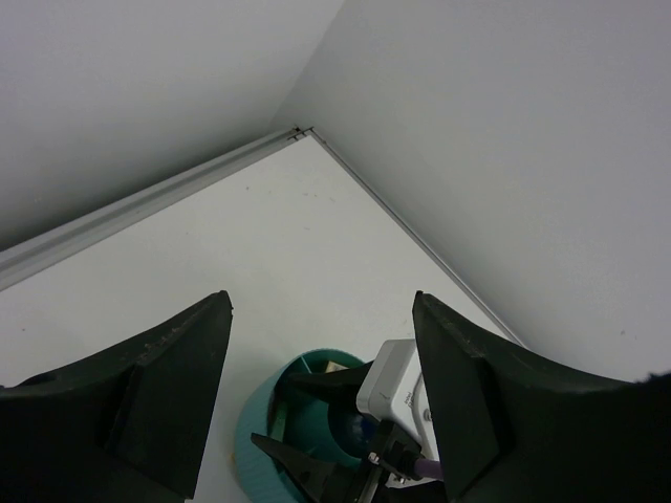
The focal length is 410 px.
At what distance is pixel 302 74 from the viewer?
0.812 m

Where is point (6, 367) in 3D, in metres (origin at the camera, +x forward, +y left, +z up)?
(0.331, 0.271, -0.094)

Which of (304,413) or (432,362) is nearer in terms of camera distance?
(432,362)

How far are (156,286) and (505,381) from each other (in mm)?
430

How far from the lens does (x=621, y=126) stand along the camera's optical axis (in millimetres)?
615

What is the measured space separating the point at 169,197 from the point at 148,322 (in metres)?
0.184

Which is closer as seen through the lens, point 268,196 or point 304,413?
point 304,413

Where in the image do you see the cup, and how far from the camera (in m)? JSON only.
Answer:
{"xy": [258, 471], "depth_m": 0.342}

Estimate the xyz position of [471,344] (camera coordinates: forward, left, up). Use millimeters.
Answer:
(95, -30, -21)

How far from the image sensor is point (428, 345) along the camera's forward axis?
0.426 feet

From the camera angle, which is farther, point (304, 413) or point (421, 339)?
point (304, 413)

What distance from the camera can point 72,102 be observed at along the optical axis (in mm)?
407

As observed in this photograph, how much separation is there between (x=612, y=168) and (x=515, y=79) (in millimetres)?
210

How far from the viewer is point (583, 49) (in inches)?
23.38

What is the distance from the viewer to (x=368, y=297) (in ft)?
1.988

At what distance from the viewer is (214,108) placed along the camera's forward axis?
63.5 cm

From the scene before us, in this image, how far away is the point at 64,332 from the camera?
36.7 centimetres

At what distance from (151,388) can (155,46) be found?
0.459 metres
